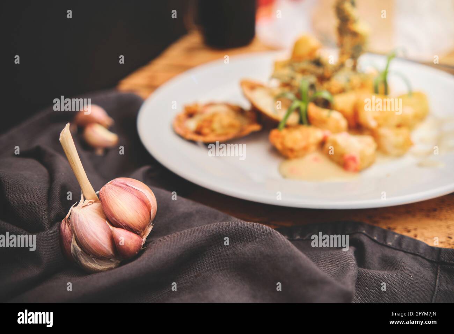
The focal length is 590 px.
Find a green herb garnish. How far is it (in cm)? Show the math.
Position in the image: (302, 102)
Endpoints: (277, 126), (327, 90)
Span in the image = sqrt((327 - 277)**2 + (126 - 90)**2) = 62 px
True span ~ 4.4 cm
Distance = focal length * true span / span in the image = 590 * 4.4 / 62 = 41.9 cm
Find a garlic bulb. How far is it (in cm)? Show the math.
Position in the image: (95, 222)
Endpoints: (68, 123), (116, 267)
Span in the image = sqrt((116 - 68)**2 + (267 - 123)**2) = 152 px
True span ~ 7.5 cm
Distance = focal length * true span / span in the image = 590 * 7.5 / 152 = 29.1 cm
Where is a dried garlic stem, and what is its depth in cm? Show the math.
Position in the image: (76, 164)
Endpoints: (63, 129), (95, 200)
Span in the image = sqrt((95 - 63)**2 + (200 - 129)**2) = 78 px
True span ~ 3.9 cm
Distance = focal length * true span / span in the image = 590 * 3.9 / 78 = 29.5 cm
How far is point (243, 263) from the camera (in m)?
0.296
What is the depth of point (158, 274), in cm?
29.0
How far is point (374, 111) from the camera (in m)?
0.431
